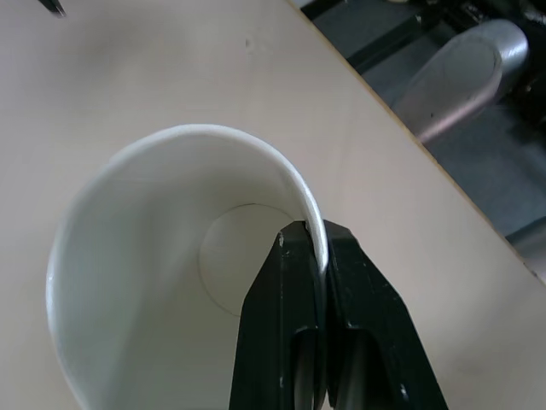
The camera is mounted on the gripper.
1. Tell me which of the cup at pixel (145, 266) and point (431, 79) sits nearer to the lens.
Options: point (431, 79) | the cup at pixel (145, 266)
the cup at pixel (145, 266)
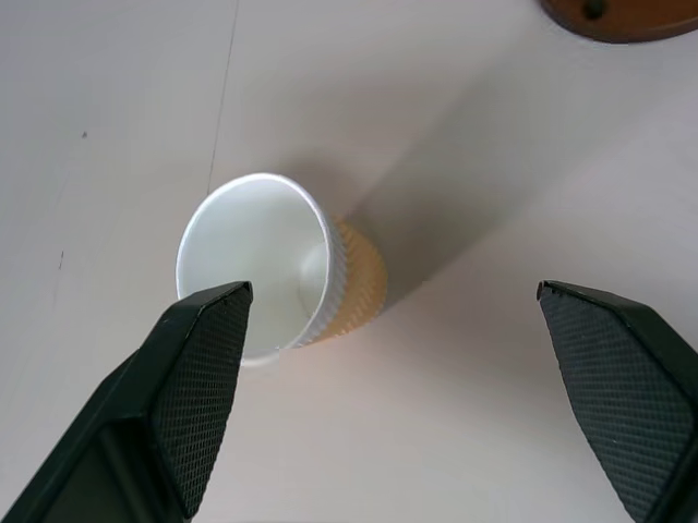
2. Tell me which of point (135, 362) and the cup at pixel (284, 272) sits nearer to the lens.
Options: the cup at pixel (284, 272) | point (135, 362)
point (135, 362)
